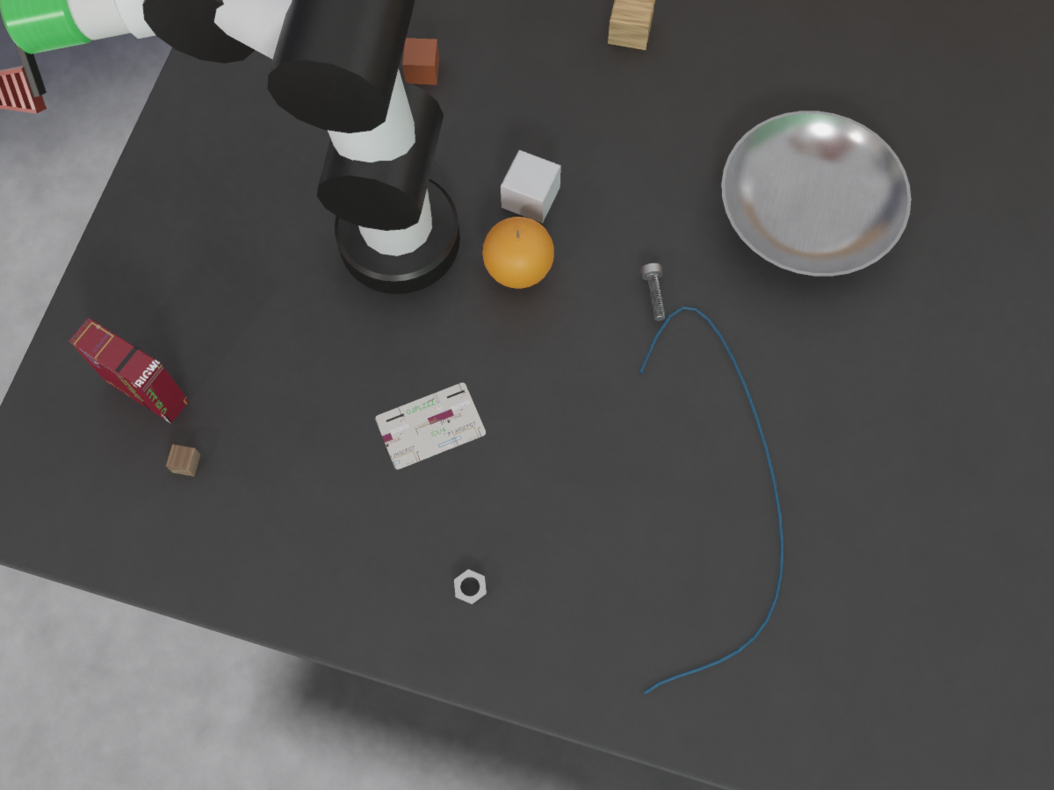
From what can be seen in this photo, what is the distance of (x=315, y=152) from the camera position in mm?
1190

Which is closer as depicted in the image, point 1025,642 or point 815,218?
point 1025,642

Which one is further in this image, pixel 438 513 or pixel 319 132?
pixel 319 132

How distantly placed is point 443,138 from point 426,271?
16.3 centimetres

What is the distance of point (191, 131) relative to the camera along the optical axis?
47.21 inches

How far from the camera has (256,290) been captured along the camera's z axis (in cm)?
113.8

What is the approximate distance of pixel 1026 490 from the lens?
1.067 metres

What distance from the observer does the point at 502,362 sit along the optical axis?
3.648 ft

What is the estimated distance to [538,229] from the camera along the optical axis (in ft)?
3.607

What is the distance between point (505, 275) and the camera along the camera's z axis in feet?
3.600

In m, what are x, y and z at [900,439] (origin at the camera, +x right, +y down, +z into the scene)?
(0.329, 0.039, 1.084)

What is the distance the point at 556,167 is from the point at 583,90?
12.3 cm

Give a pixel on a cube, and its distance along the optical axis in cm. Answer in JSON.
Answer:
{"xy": [183, 460], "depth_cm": 106.0}

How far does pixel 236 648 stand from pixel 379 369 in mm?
780

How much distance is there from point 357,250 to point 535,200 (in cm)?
16.8

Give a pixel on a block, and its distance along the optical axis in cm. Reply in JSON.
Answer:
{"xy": [530, 186], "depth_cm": 112.7}

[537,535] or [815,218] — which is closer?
[537,535]

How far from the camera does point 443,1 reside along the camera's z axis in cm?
125.2

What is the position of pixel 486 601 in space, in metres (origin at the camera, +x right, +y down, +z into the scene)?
(-0.034, 0.174, 1.036)
